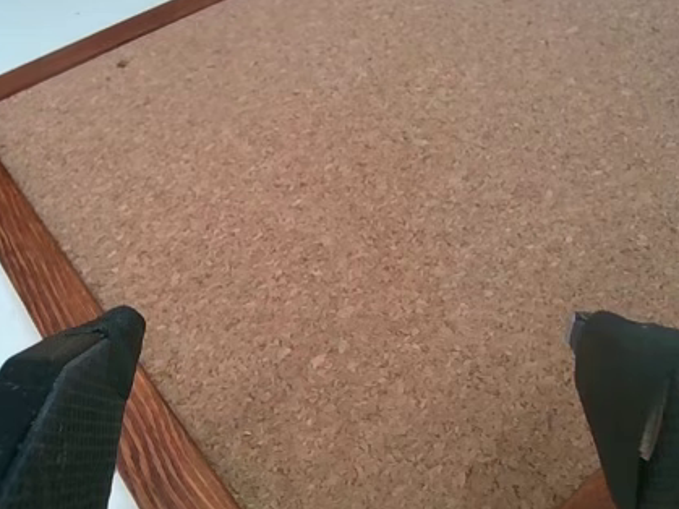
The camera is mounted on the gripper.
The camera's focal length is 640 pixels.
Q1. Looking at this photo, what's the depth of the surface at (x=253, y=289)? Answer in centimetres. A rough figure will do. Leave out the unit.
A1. 18

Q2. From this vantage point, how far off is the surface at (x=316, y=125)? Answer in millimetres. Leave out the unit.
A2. 228

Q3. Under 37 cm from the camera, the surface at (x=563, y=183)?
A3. yep

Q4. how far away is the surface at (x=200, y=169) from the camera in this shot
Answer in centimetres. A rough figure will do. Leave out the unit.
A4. 22

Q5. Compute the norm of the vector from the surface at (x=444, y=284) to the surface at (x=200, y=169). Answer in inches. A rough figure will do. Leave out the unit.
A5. 4

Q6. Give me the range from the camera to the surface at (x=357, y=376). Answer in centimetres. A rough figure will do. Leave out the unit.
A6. 15

